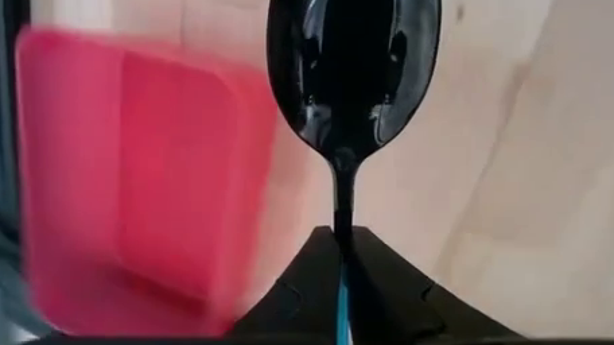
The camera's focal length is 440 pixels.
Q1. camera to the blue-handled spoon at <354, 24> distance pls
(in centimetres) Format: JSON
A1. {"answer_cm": 9.0}

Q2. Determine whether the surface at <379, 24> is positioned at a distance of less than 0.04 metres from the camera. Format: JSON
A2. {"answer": false}

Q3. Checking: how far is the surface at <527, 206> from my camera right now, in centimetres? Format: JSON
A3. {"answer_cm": 22.7}

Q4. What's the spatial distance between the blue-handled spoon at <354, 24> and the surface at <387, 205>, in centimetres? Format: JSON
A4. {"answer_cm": 17.1}

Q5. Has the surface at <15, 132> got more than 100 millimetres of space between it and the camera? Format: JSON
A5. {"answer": true}

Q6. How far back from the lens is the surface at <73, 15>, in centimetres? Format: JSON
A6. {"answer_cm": 27.4}

